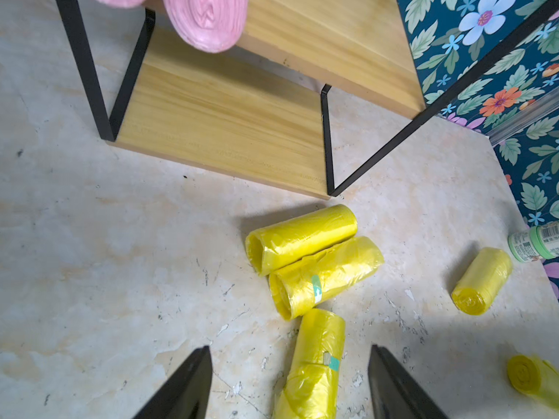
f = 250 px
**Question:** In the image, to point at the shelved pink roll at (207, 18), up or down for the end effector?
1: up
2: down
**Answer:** 1

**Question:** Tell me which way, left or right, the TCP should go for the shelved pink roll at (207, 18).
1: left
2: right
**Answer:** 1

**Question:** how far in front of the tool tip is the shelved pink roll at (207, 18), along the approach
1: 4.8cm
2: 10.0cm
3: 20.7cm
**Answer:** 2

